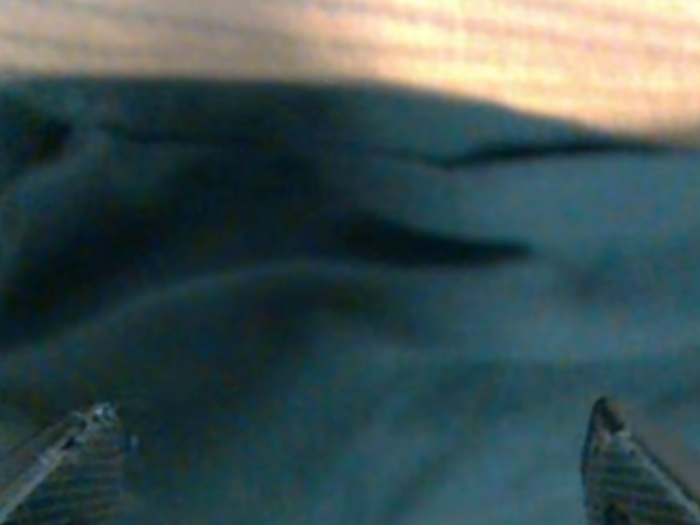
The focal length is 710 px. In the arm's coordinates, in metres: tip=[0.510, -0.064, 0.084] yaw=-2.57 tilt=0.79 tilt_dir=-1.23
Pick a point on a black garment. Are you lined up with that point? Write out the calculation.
Black garment: at (350, 273)
Spot straight below the gripper: (260, 426)
Error right in the image ≈ 0.021 m
Error up in the image ≈ 0.039 m
Image right, in the arm's axes = (cos(yaw), sin(yaw)) = (cos(-2.57), sin(-2.57)) = (-0.841, -0.541)
Image up, in the arm's axes = (-sin(yaw), cos(yaw)) = (0.541, -0.841)
Move = error right × image right + error up × image up = 0.021 × (-0.841, -0.541) + 0.039 × (0.541, -0.841) = (0.003, -0.044) m
Target = tip + move = (0.510, -0.064) + (0.003, -0.044) = (0.513, -0.108) m
Distance to move = √(0.003² + (-0.044)²) = 0.044 m
Lined up (within 0.02 m)? 0.044 ≥ 0.02, so no
